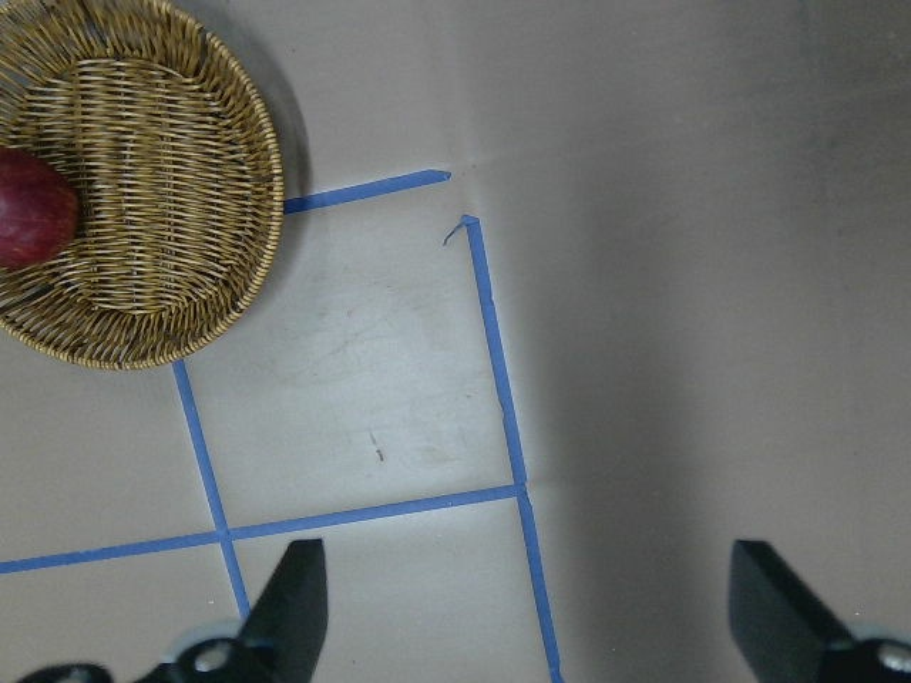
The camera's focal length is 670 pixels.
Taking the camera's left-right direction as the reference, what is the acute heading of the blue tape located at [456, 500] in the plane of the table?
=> about 11 deg
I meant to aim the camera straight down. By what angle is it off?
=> about 12 deg
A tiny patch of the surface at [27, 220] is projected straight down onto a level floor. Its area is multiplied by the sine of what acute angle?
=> about 37 deg
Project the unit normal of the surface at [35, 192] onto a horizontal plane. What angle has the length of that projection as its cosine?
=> about 27 deg
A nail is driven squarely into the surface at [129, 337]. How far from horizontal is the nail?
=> about 43 deg
